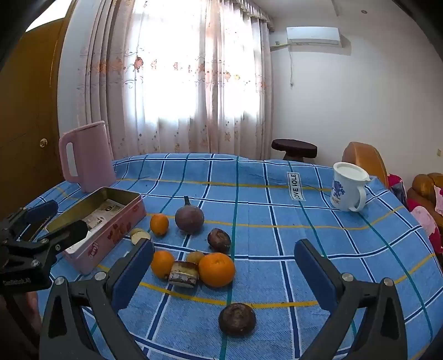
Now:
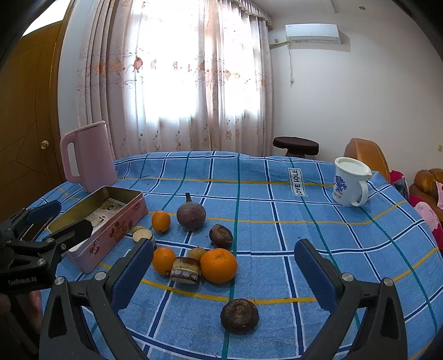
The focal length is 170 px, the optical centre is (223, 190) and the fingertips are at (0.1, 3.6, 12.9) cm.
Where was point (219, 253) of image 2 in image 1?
[217, 258]
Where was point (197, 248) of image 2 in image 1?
[196, 252]
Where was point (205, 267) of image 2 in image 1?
[203, 271]
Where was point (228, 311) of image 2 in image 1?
[226, 314]
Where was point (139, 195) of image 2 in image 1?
[137, 197]
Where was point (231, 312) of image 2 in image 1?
[229, 316]
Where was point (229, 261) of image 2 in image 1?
[227, 266]
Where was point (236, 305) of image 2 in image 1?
[234, 309]
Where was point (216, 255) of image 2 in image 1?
[215, 260]
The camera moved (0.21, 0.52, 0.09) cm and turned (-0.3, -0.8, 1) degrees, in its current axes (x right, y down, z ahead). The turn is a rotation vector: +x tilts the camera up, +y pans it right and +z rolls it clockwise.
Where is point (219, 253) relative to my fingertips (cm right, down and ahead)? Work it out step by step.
In image 1: (217, 258)
Lens distortion: small
Corrected for the turn = (217, 258) rotated by (0.3, 0.8, -1) degrees = (221, 257)
Disparity in y = 257 - 253 = 4 px, too small to triangulate
Depth by eye ~ 19.7 cm
Right of the camera ~ -0.5 cm
Down from the camera ~ 7.7 cm
From the fingertips = (right, down, depth) - fingertips = (-0.5, 7.7, 19.7) - (0.1, 3.6, 12.9) = (-0.6, 4.1, 6.8) cm
Would closing now pinch that exact spot? no
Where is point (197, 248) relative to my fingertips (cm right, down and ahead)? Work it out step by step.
In image 1: (196, 252)
Lens distortion: small
Corrected for the turn = (196, 252) rotated by (0.3, 0.8, -1) degrees = (200, 251)
Disparity in x = 200 - 197 = 3 px, too small to triangulate
Depth by eye ~ 22.3 cm
Right of the camera ~ -3.5 cm
Down from the camera ~ 8.0 cm
From the fingertips = (right, down, depth) - fingertips = (-3.5, 8.0, 22.3) - (0.1, 3.6, 12.9) = (-3.6, 4.4, 9.4) cm
Would closing now pinch that exact spot? no
